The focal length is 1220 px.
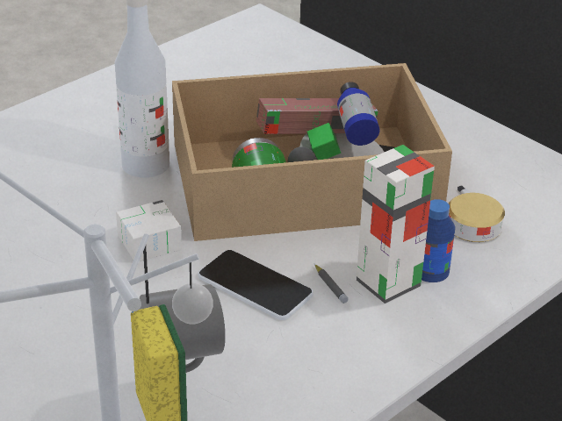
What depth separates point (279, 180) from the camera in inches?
68.82

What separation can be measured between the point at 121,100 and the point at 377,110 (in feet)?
1.32

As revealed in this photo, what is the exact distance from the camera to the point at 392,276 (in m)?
1.66

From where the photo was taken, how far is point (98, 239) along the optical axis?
120.8 cm

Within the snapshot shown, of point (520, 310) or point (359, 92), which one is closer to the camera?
point (520, 310)

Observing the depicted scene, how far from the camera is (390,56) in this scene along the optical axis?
237.6 cm

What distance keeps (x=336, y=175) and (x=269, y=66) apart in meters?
0.50

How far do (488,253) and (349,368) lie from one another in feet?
1.06

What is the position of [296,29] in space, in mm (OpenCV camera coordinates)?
(29, -344, 2318)

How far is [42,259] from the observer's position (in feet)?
5.72

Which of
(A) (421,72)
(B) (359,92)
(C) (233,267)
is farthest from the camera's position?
(A) (421,72)

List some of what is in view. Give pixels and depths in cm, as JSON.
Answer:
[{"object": "box", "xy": [151, 224], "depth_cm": 174.5}, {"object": "phone", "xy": [255, 284], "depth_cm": 169.6}]

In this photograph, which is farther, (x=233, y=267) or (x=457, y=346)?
(x=233, y=267)

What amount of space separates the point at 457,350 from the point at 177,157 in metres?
0.58

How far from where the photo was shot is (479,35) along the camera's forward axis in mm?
2184

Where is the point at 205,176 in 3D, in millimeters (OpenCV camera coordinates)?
(-107, -48, 1721)

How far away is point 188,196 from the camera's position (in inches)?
71.44

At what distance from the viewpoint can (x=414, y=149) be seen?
1.95 meters
